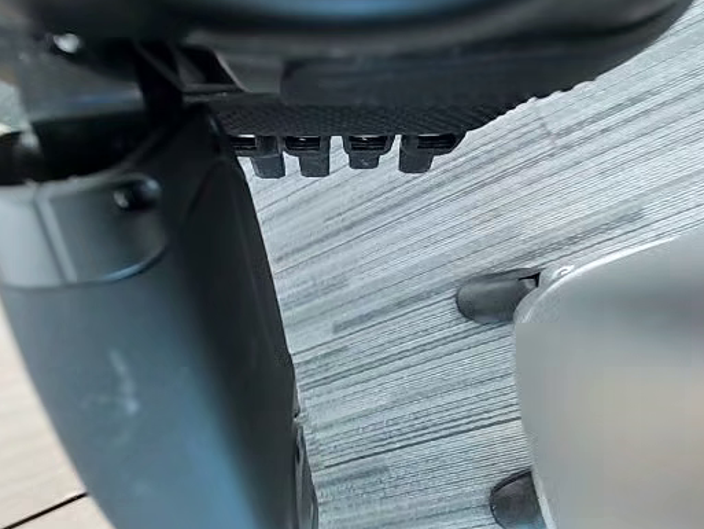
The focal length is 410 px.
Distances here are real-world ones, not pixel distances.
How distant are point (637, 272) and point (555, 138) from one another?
46.5 cm

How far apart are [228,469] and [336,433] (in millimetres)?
617

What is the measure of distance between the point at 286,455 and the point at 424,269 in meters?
0.541

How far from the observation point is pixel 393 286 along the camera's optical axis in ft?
2.036

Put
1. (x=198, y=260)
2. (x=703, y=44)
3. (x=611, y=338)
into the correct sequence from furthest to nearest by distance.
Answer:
(x=703, y=44) > (x=611, y=338) > (x=198, y=260)

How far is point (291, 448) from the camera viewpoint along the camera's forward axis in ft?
0.264

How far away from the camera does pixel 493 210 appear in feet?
1.882

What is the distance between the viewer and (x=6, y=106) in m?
0.933

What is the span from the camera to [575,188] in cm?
53.8

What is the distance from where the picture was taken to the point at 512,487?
526 millimetres

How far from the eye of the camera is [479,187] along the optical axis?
583 millimetres

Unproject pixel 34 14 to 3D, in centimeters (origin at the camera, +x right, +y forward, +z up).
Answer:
(-3.5, 4.4, 2.7)

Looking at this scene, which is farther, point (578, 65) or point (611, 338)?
point (611, 338)

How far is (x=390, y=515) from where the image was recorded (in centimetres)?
59.9

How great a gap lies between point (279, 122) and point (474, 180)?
21.80 inches

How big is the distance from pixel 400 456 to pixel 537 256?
341mm

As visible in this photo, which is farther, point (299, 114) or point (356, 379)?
point (356, 379)

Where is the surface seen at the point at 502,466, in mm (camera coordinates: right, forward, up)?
(199, 549, -266)

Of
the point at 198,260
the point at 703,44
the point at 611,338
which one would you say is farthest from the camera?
the point at 703,44

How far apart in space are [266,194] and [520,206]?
1.342 ft

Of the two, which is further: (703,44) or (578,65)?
(703,44)

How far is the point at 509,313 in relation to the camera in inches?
21.42

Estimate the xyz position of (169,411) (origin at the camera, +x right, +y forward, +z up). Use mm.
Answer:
(-25, 57, -20)
